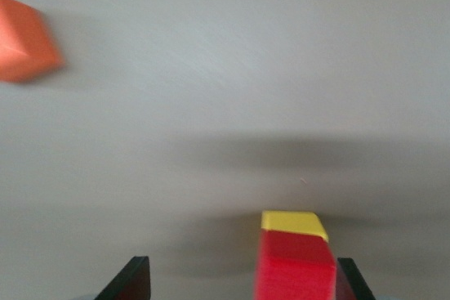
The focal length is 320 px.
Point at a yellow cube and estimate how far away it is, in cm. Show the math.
Location: (293, 224)
Endpoints: (261, 216), (324, 228)
Size in pixels = √((324 − 261)² + (228 − 216)²) = 64 px
True size ≈ 5.9 cm
Depth = focal length × true size / size in pixels = 320 × 5.9 / 64 = 29.5 cm
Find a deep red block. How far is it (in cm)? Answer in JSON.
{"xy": [296, 282], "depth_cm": 20.8}
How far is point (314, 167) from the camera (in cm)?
29.6
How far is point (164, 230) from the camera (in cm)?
30.1
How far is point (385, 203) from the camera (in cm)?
30.3
